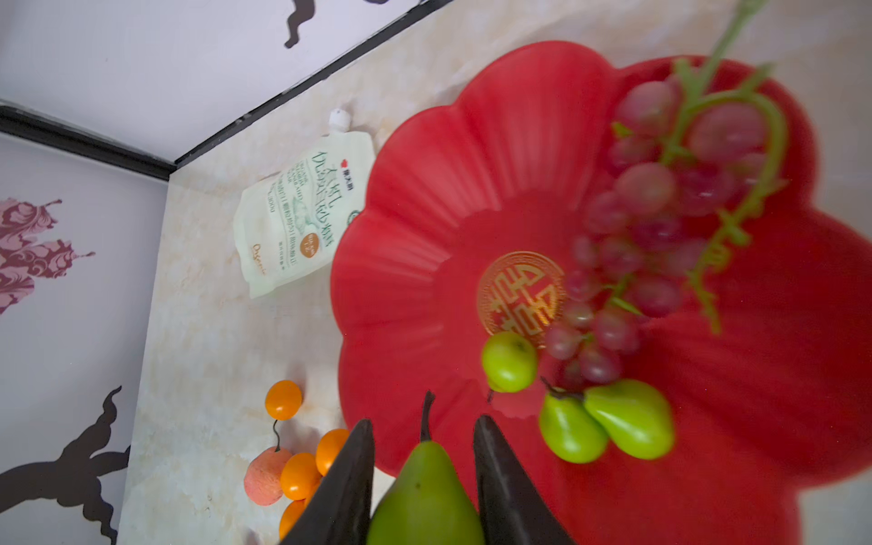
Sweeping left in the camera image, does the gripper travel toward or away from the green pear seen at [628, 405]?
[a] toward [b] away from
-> b
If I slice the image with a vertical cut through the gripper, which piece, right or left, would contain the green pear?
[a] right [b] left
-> a
